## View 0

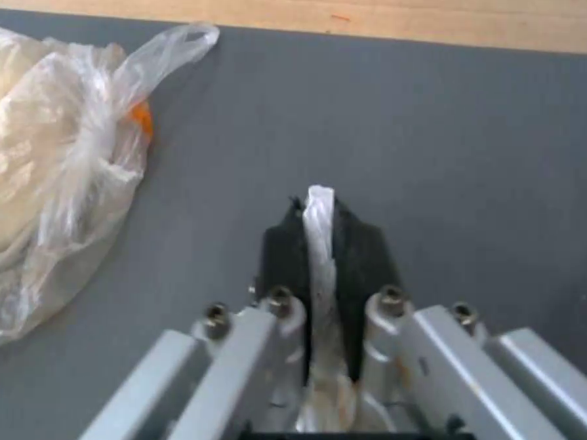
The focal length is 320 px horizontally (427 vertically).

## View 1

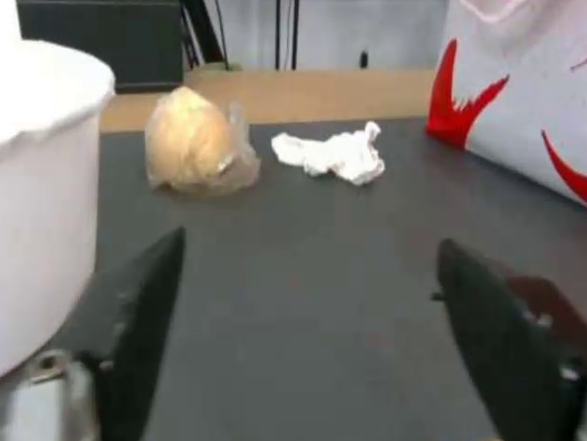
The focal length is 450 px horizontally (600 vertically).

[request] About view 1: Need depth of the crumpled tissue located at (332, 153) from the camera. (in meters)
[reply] 0.426 meters
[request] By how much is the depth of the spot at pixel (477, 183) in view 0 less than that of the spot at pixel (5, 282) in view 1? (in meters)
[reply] 0.067 meters
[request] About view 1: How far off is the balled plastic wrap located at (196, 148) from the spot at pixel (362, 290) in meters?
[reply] 0.170 meters
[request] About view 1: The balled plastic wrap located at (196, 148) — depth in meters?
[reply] 0.375 meters
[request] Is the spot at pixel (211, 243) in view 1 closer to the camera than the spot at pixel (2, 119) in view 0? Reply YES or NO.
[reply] NO
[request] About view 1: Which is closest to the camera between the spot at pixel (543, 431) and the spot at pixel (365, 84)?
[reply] The spot at pixel (543, 431)
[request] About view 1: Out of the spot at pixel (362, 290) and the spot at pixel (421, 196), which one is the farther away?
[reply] The spot at pixel (421, 196)
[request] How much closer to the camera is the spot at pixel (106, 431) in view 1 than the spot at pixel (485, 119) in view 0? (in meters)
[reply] 0.047 meters
